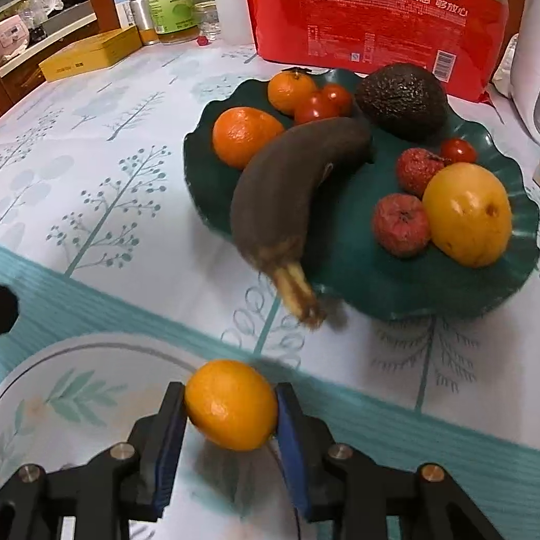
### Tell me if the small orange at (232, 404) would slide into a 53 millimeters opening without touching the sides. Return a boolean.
true

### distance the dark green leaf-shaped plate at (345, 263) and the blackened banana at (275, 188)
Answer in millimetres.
50 millimeters

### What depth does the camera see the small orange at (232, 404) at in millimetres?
105 millimeters

